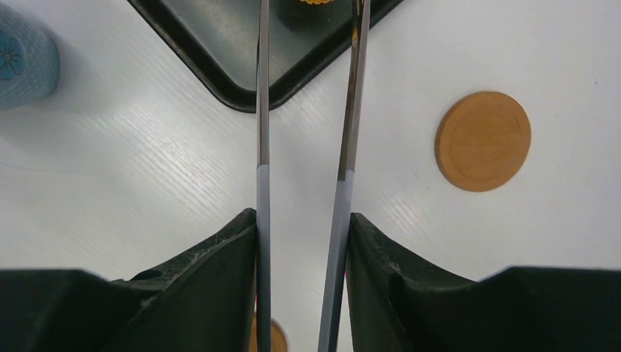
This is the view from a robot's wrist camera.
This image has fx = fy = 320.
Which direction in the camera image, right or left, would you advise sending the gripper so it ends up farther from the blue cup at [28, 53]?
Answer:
right
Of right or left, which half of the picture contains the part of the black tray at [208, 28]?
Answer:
left
